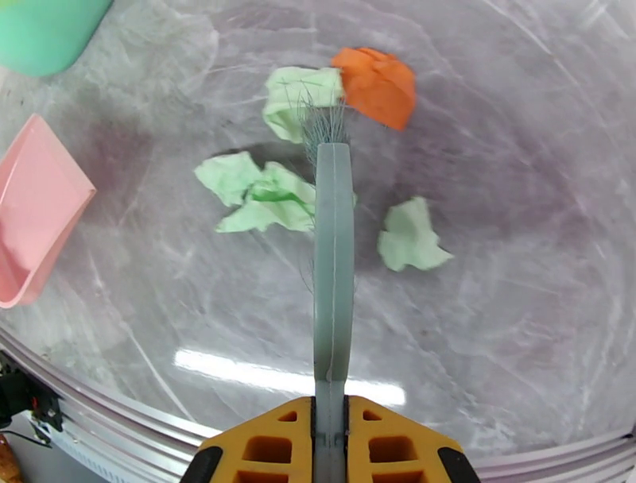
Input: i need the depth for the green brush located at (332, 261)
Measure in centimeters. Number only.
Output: 7.8
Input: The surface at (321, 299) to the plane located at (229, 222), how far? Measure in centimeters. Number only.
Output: plane not visible
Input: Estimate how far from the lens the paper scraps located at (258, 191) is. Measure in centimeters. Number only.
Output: 25.4
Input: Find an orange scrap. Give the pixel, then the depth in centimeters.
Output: (375, 86), 23.7 cm
